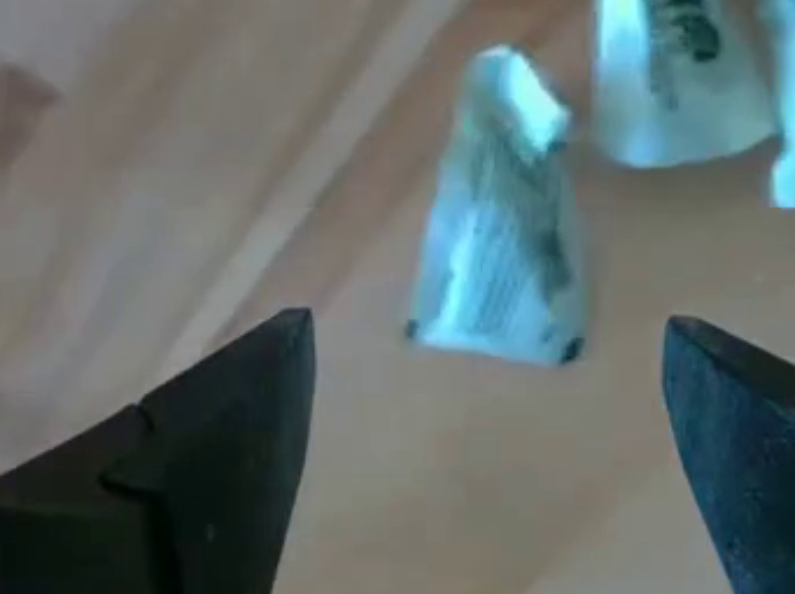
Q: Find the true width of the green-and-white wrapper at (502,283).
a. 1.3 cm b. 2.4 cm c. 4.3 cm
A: b
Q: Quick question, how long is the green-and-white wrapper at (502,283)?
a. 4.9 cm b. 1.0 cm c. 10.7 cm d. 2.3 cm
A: a
